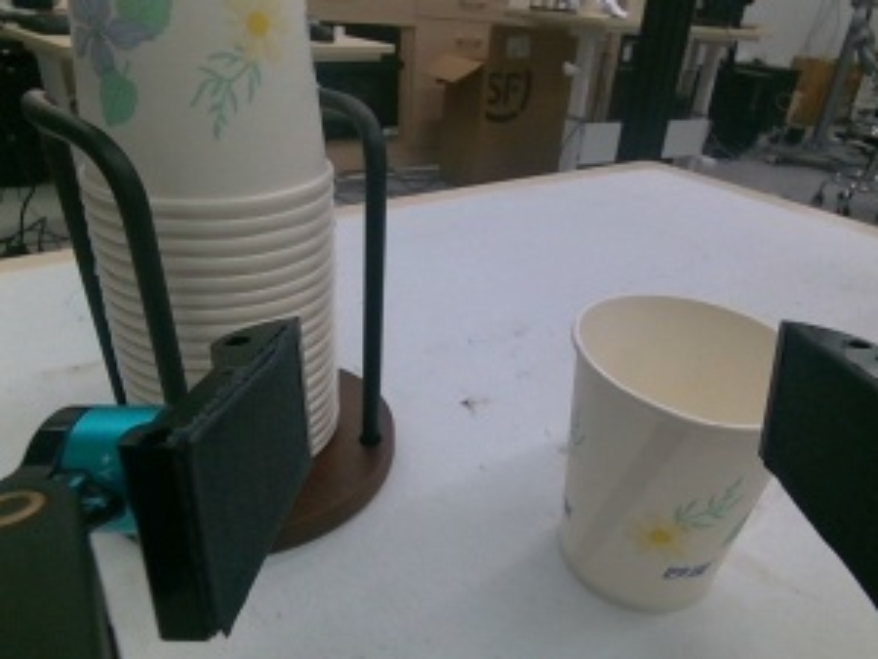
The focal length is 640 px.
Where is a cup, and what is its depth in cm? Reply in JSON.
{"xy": [668, 475], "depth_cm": 16.4}
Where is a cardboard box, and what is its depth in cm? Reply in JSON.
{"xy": [507, 92], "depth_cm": 263.2}
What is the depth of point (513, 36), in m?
2.520
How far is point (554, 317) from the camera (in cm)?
37.5
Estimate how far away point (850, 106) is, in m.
4.389
